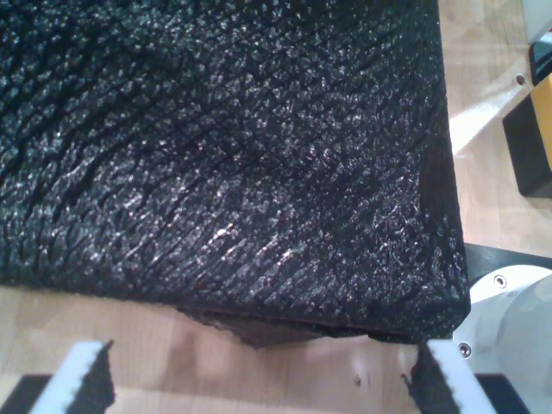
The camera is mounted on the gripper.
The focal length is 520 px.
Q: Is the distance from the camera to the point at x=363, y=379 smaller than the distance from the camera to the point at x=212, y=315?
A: nope
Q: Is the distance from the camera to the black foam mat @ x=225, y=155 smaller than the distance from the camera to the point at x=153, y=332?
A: yep
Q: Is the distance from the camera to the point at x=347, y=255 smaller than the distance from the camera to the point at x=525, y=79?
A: yep
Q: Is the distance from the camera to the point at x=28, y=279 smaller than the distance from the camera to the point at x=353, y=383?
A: yep
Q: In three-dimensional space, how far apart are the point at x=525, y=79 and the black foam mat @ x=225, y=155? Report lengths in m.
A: 0.303 m
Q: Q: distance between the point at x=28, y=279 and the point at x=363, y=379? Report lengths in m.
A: 0.194 m
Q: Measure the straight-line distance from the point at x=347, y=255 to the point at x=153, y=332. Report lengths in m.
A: 0.128 m
